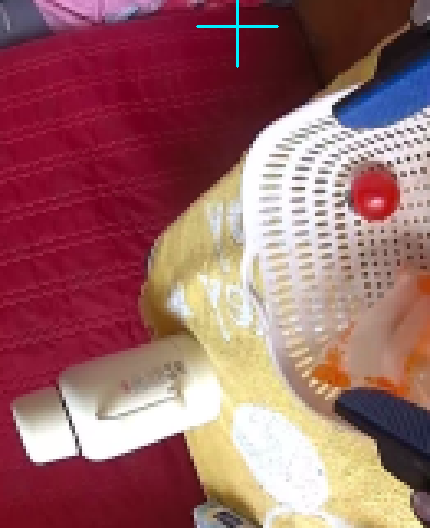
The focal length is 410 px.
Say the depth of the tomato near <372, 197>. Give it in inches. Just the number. 8.5
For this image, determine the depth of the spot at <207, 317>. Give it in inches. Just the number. 18.5
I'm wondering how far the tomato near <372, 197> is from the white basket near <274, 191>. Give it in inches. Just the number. 2.3
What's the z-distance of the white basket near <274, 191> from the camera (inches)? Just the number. 9.4
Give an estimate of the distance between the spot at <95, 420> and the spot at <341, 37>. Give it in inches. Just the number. 44.1
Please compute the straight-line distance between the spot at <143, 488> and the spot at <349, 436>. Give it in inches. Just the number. 32.7
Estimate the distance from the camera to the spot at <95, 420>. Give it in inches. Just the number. 16.3
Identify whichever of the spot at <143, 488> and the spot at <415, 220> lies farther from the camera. spot at <143, 488>
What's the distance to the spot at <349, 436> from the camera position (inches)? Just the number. 11.8
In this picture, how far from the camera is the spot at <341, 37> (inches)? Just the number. 39.5
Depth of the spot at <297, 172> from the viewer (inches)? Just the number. 9.3
